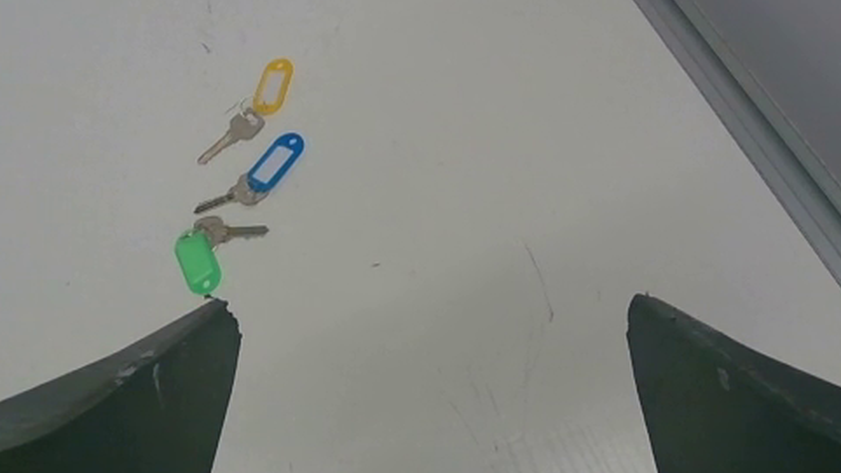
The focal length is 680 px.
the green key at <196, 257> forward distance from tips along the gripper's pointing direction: 18 centimeters
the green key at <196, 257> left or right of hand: left
